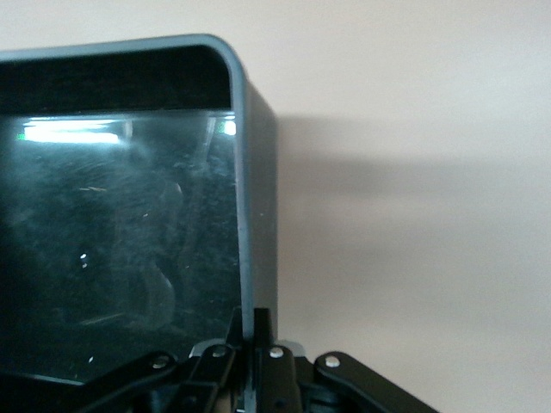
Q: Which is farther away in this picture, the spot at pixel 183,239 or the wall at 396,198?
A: The wall at 396,198
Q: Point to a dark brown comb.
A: No dark brown comb in view, so I can't say.
